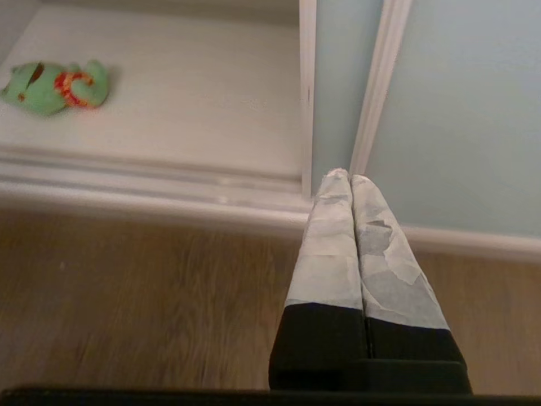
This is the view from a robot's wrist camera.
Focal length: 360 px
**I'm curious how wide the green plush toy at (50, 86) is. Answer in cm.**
10.1cm

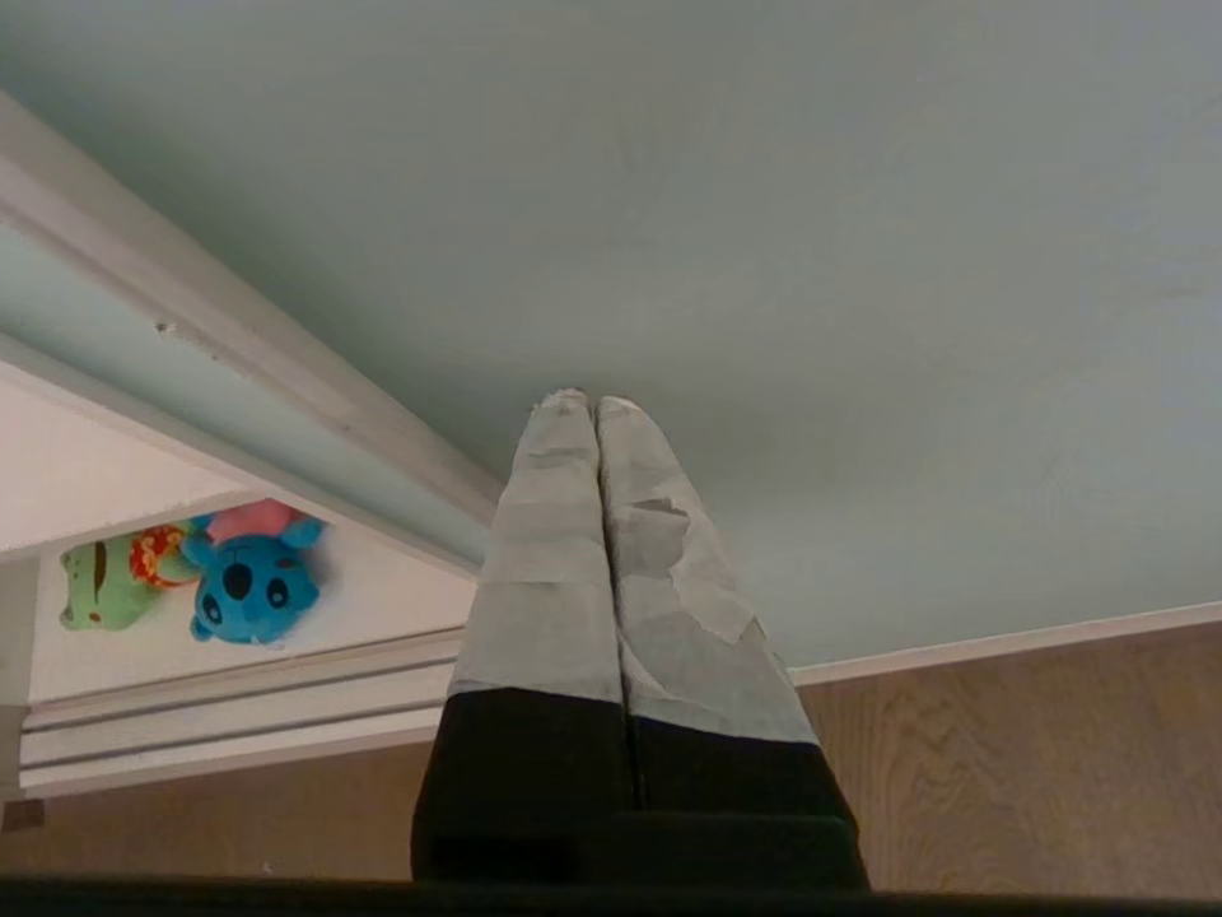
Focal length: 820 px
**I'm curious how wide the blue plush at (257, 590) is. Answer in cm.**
12.0cm

